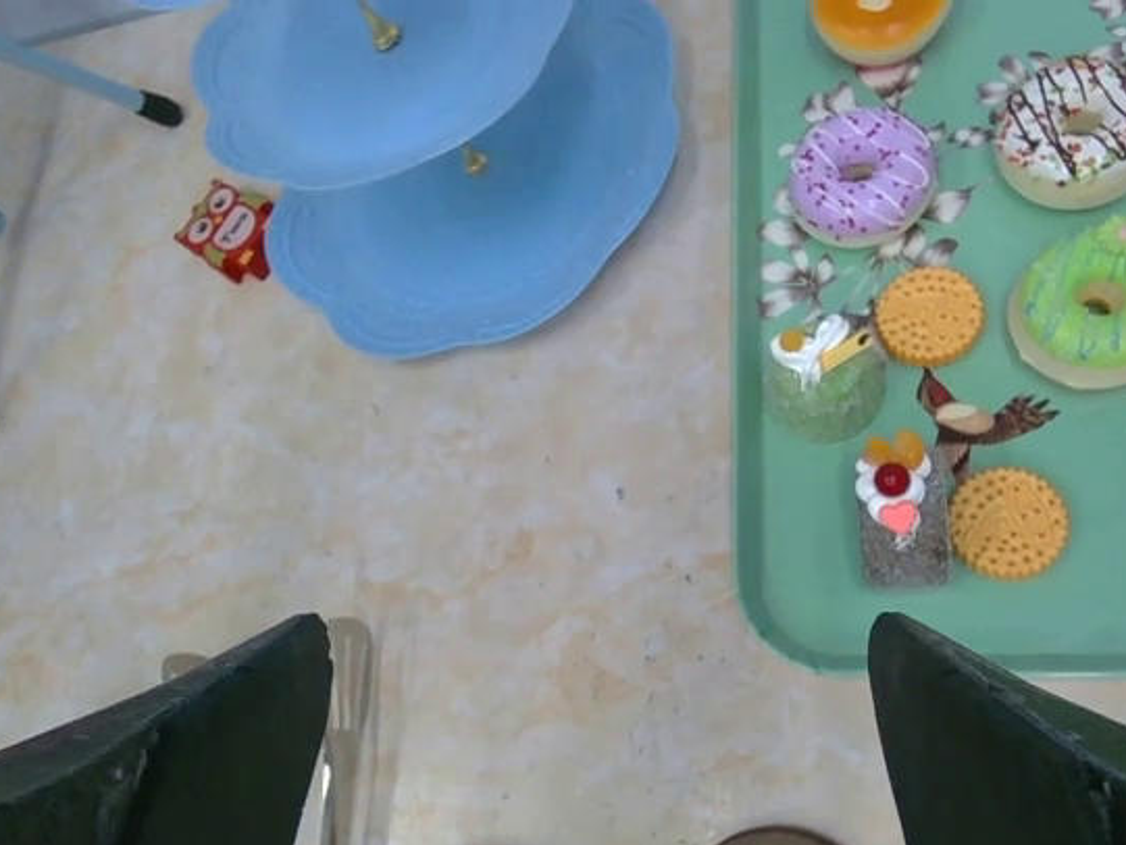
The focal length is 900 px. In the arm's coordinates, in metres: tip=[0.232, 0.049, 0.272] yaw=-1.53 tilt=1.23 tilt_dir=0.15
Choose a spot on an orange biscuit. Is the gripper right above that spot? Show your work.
Orange biscuit: pixel (931, 302)
Going straight down, the gripper lands at: (793, 752)
Gap right in the picture: about 0.079 m
Gap up in the picture: about 0.195 m
Picture right, in the arm's axes = (cos(yaw), sin(yaw)) = (cos(-1.53), sin(-1.53)) = (0.041, -0.999)
Picture up, in the arm's axes = (-sin(yaw), cos(yaw)) = (0.999, 0.041)
Move = gap right * picture right + gap up * picture up = 0.079 * (0.041, -0.999) + 0.195 * (0.999, 0.041) = (0.198, -0.071) m
New position = tip + move = (0.232, 0.049) + (0.198, -0.071) = (0.430, -0.022) m
Length of the move = sqrt(0.198^2 + (-0.071)^2) = 0.210 m
Lined up (within 0.02 m)? 0.210 >= 0.02, so no
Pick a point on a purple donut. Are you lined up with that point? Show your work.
Purple donut: pixel (864, 155)
Going straight down, the gripper lands at: (793, 752)
Gap right in the picture: about 0.057 m
Gap up in the picture: about 0.268 m
Picture right, in the arm's axes = (cos(yaw), sin(yaw)) = (cos(-1.53), sin(-1.53)) = (0.041, -0.999)
Picture up, in the arm's axes = (-sin(yaw), cos(yaw)) = (0.999, 0.041)
Move = gap right * picture right + gap up * picture up = 0.057 * (0.041, -0.999) + 0.268 * (0.999, 0.041) = (0.270, -0.046) m
New position = tip + move = (0.232, 0.049) + (0.270, -0.046) = (0.502, 0.003) m
Length of the move = sqrt(0.270^2 + (-0.046)^2) = 0.274 m
Lined up (within 0.02 m)? 0.274 >= 0.02, so no
